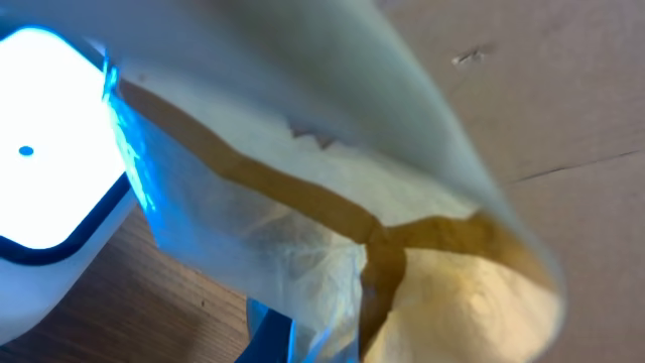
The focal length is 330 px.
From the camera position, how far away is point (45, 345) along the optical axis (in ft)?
0.543

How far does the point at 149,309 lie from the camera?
0.697 ft

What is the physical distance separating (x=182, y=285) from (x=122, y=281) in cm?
4.3

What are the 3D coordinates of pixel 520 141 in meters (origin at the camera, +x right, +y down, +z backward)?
(0.127, -0.024, -0.205)

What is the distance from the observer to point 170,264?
0.234 metres

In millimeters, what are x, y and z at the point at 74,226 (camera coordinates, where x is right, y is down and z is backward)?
(-100, 19, -131)

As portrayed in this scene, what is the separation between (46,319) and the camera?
0.555 ft

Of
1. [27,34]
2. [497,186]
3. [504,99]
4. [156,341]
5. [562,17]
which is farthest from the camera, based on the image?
[497,186]

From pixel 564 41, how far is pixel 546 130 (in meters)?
0.054

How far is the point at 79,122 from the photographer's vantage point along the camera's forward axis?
137mm

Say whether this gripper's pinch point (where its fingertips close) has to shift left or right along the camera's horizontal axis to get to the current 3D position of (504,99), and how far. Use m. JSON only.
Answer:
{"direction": "right", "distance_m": 0.107}

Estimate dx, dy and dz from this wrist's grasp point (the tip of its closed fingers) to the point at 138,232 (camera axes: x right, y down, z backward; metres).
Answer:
(-0.124, 0.001, -0.128)

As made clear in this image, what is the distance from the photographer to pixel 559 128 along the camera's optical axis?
19.4 cm

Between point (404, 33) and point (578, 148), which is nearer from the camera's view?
point (404, 33)

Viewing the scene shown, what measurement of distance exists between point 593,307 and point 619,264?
0.069 metres

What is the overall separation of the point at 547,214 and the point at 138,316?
0.960 feet

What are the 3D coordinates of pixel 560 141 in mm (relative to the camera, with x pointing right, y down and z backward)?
(149, -24, -200)

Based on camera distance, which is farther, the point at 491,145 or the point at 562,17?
the point at 491,145

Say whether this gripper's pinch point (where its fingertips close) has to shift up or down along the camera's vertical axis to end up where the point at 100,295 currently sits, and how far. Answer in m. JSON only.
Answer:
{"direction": "down", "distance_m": 0.034}

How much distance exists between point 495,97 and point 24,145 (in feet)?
0.746

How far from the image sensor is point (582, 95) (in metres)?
0.179

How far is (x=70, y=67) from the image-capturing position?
13.4 cm

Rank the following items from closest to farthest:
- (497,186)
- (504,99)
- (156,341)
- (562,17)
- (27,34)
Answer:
(27,34) < (562,17) < (504,99) < (156,341) < (497,186)

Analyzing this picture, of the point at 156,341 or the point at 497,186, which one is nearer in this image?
the point at 156,341

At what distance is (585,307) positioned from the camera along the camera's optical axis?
0.307 m

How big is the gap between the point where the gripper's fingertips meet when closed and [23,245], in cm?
11.2

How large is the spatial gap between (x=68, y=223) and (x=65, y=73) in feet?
0.202
